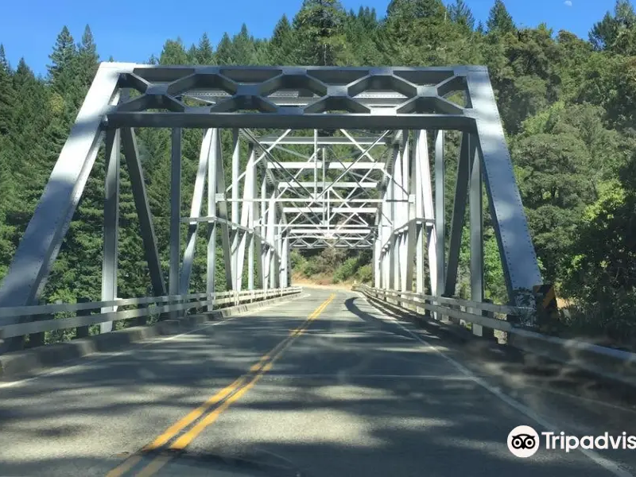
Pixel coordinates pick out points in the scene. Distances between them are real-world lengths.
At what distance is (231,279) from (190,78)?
15229 mm

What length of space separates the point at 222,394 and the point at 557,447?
3.98 meters

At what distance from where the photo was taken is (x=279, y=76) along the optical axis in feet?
60.0

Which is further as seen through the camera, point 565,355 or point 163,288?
point 163,288

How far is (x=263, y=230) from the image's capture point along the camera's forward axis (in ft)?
163

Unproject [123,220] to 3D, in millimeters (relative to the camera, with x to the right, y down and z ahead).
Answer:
(-13705, -1262, 58769)

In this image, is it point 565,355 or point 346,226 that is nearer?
point 565,355

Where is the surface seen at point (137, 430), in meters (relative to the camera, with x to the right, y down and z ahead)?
(-1.52, 1.62, 7.01)

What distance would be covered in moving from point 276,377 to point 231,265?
72.2 ft

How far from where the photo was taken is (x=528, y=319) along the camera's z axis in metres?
12.5

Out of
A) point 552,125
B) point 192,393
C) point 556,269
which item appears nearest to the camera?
point 192,393

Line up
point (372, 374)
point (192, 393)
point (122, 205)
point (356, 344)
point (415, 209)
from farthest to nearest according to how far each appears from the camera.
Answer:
point (122, 205) → point (415, 209) → point (356, 344) → point (372, 374) → point (192, 393)

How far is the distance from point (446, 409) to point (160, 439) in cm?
302

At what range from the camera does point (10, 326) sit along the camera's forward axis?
11114mm

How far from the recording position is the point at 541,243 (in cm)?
5276

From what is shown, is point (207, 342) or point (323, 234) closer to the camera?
point (207, 342)

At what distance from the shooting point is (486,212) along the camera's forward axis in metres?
64.8

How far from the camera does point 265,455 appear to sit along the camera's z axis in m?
6.16

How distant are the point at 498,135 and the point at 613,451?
11069 mm

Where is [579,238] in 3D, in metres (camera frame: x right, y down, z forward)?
(9.77, 0.01, 30.97)

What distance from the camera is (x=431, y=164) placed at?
2946 inches

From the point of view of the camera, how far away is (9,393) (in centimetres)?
907

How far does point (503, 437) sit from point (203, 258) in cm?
6317
